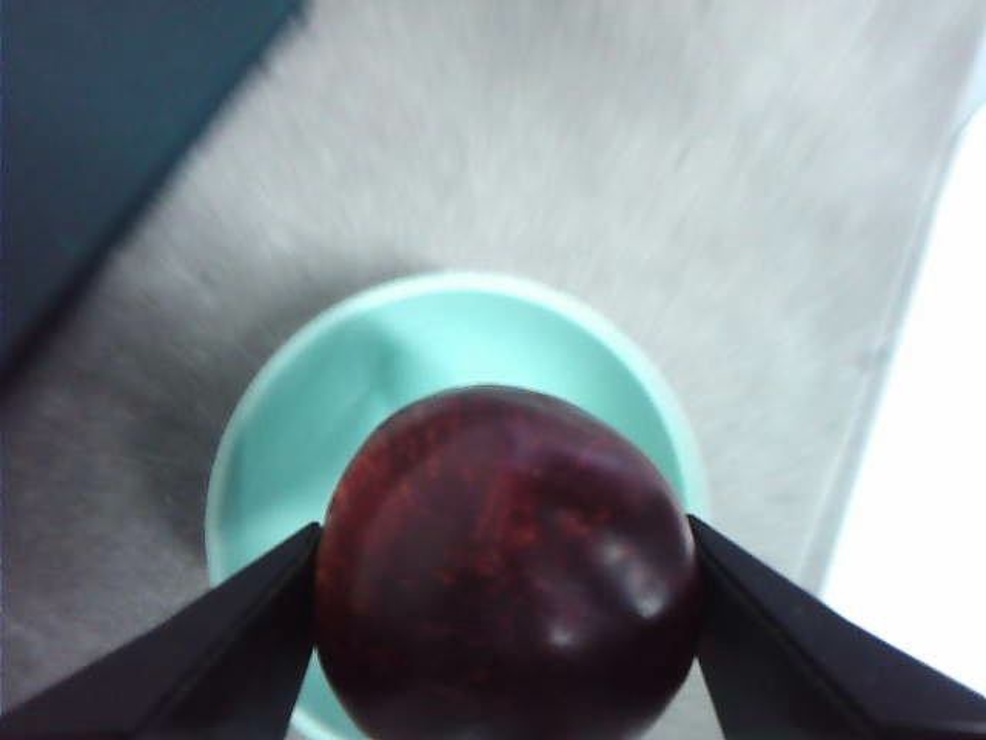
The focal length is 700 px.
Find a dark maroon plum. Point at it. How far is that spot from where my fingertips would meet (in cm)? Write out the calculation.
Where the fingertips would meet: pixel (510, 539), depth ≈ 12.3 cm
Dark maroon plum: pixel (509, 594), depth ≈ 9.3 cm
Ahead = object depth - fingertip depth = 9.3 - 12.3 = -3.0 cm
Right of the fingertips ≈ 0.0 cm
Down from the fingertips ≈ 0.0 cm
Straight-line distance = sqrt(ahead^2 + right^2 + down^2) = sqrt((-3.0)^2 + 0.0^2 + 0.0^2) = 3.0 cm
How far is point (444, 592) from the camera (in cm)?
9.4
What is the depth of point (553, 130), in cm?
27.3
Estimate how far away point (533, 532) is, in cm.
9.4
